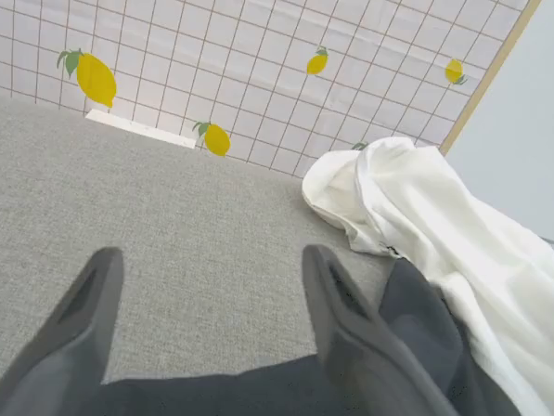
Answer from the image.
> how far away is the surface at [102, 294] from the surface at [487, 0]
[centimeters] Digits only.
83.9
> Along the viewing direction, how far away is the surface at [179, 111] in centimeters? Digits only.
84.0
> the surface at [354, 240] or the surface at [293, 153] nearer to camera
surface at [354, 240]
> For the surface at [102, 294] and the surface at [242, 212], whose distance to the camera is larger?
surface at [242, 212]
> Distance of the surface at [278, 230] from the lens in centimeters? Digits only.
31.5
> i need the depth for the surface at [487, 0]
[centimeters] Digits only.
77.5
